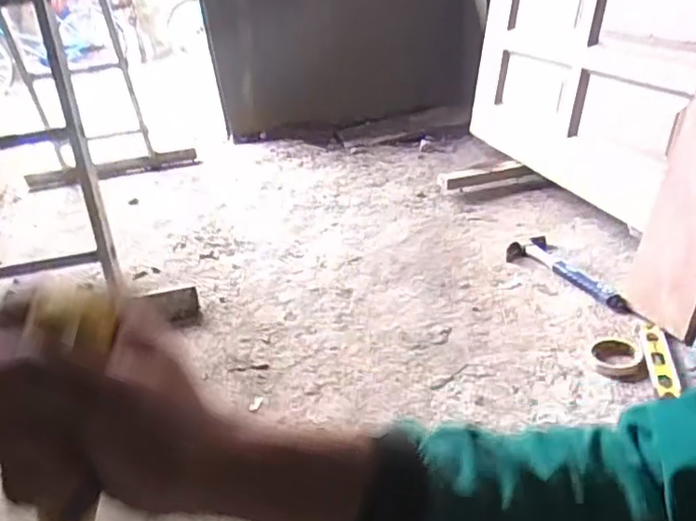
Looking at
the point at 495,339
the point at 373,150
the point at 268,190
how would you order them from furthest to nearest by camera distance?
1. the point at 373,150
2. the point at 268,190
3. the point at 495,339

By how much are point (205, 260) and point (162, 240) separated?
13.7 centimetres

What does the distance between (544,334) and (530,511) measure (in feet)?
3.078

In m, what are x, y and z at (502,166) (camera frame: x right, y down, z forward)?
(0.442, -0.270, 1.835)

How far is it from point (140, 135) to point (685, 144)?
1856mm

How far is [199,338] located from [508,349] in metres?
0.609

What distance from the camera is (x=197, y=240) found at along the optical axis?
1.779m

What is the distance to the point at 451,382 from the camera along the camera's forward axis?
109.9 centimetres

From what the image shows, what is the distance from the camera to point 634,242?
142.6cm

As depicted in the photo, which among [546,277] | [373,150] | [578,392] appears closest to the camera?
[578,392]

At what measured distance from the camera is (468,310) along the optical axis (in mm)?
1292

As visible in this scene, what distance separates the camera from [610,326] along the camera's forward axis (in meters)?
1.176

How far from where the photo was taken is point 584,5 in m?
1.287

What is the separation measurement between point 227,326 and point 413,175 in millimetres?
874

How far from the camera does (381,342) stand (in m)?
1.231

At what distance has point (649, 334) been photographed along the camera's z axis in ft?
3.669

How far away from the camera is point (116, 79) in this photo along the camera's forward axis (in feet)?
7.370

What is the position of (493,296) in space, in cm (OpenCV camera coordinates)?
(30.0, 7.4, 132.4)

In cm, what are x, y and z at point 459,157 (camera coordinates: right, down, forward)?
(38.1, -35.3, 220.5)

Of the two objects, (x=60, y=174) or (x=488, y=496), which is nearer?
(x=488, y=496)

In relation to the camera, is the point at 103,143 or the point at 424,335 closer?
the point at 424,335

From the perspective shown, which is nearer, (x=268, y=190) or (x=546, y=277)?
(x=546, y=277)

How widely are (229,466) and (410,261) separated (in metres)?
1.288
